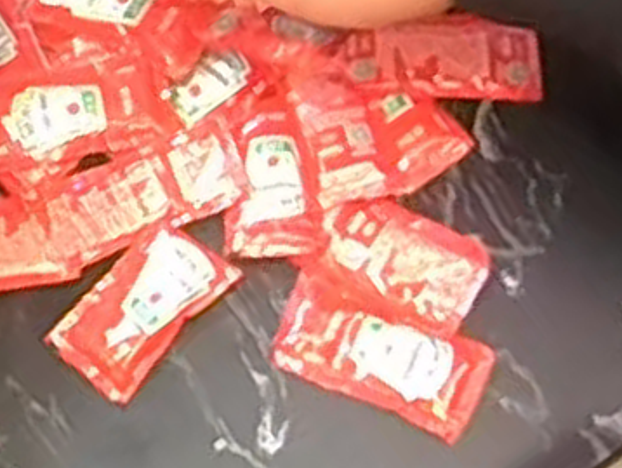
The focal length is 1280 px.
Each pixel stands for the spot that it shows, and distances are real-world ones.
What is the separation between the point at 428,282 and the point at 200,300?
8.3 cm

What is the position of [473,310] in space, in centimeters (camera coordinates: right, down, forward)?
(5.8, 2.7, 46.3)

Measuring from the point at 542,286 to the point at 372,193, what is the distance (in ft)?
0.232

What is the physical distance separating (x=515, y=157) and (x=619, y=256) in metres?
0.053

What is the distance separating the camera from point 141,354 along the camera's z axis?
0.462m

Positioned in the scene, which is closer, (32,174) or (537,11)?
(537,11)

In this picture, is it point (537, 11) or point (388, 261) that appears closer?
point (537, 11)

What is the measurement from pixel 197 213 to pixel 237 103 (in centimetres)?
4.7

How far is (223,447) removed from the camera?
45.5 centimetres

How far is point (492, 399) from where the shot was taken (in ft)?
1.505

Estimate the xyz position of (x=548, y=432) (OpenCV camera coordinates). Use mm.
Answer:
(82, 69, 453)

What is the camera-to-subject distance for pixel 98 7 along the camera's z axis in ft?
1.629

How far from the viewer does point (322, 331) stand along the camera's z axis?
0.462 meters

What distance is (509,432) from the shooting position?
453 mm

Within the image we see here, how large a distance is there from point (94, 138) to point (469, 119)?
0.145m

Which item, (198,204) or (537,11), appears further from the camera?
(198,204)

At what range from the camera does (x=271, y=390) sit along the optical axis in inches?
18.20

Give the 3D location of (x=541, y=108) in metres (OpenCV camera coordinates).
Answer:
(0.089, -0.049, 0.498)

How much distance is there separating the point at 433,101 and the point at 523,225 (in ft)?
0.192

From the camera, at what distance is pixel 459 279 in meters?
0.467

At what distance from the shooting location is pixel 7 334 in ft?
1.549
